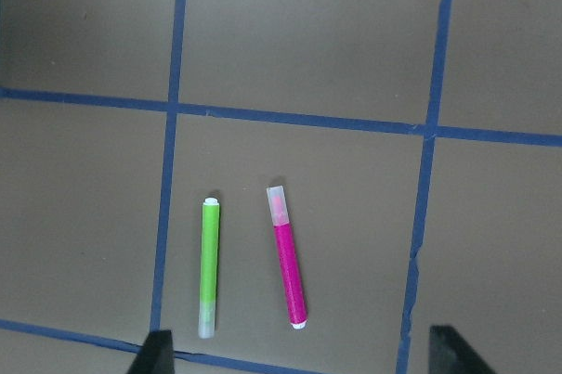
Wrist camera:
Give the distance from the end effector fingertips to the pink pen seen at (284, 238). Use centimetres.
approximately 24 cm
